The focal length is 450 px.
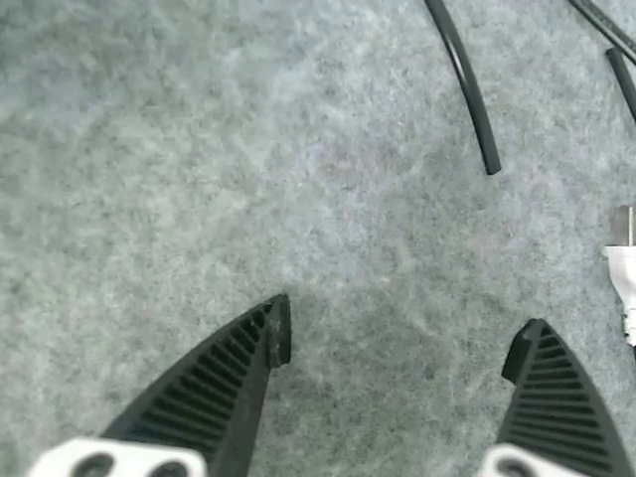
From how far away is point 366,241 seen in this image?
0.492ft

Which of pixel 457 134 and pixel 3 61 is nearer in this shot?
pixel 3 61

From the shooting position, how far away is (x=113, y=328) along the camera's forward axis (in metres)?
0.126

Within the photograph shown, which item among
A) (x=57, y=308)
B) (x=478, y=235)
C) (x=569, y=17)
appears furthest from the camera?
(x=569, y=17)

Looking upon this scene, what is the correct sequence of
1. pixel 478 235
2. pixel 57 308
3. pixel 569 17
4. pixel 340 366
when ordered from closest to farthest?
pixel 57 308, pixel 340 366, pixel 478 235, pixel 569 17

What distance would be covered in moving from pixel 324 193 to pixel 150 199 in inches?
2.10

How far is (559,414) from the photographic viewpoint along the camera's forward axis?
8.8 centimetres

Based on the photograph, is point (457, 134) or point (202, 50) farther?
point (457, 134)

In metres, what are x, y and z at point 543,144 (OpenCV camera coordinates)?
(0.084, -0.037, 0.176)

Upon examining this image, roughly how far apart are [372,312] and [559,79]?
12.4 cm

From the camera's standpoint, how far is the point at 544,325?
0.116m

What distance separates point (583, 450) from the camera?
8.0 cm

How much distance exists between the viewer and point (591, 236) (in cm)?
17.8

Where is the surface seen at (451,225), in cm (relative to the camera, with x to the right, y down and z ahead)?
(4.4, -0.5, 16.0)

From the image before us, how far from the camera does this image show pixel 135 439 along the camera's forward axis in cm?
7.9

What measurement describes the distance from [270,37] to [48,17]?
0.214 ft

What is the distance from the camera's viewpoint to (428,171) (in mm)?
160

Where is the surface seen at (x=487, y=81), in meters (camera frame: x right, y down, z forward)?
(0.061, -0.060, 0.172)

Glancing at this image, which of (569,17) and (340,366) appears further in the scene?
(569,17)

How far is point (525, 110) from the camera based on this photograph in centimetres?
17.5

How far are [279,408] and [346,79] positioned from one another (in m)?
0.110

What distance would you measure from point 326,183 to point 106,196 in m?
0.066

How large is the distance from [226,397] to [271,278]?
0.053 meters
